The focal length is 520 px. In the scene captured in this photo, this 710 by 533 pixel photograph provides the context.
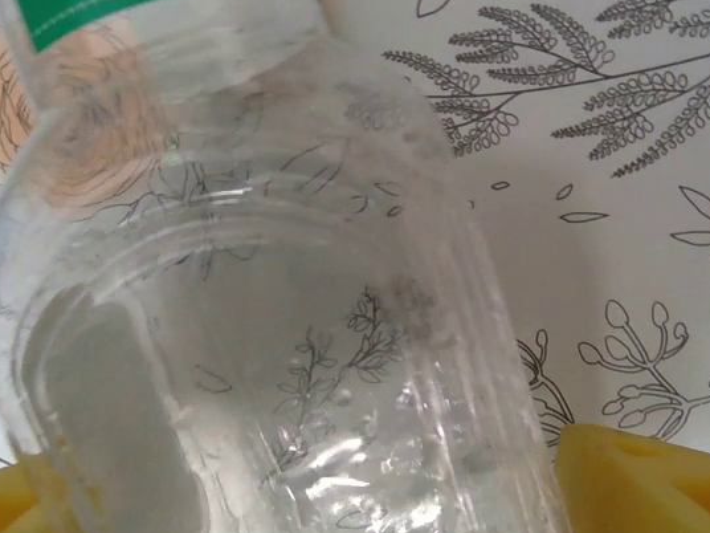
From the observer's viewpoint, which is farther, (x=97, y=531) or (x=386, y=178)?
(x=386, y=178)

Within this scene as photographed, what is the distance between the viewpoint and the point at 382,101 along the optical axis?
0.319 ft

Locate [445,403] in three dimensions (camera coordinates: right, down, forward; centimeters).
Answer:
(1.8, 2.7, 10.1)

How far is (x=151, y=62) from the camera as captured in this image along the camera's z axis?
0.095m

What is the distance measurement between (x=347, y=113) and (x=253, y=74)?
0.063 ft

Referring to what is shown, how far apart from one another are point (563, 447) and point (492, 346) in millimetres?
22

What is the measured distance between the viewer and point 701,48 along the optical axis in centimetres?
9.4

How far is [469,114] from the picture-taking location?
9.8 cm

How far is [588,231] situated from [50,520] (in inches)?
3.88

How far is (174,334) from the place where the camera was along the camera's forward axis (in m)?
0.095

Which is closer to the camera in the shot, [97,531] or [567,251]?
[97,531]

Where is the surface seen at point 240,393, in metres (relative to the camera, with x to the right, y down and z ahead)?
(-0.022, 0.024, 0.097)

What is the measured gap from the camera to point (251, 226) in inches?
3.87

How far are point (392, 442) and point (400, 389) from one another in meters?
0.010

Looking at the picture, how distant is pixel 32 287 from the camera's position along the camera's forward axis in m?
0.096

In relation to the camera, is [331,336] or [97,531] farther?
[331,336]

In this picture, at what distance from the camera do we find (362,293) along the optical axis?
0.102 metres

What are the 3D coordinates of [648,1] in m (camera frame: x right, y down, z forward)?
(0.054, -0.048, 0.093)

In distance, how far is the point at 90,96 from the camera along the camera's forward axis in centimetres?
9.8

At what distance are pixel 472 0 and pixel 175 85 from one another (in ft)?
0.189

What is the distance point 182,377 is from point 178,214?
1.18 inches
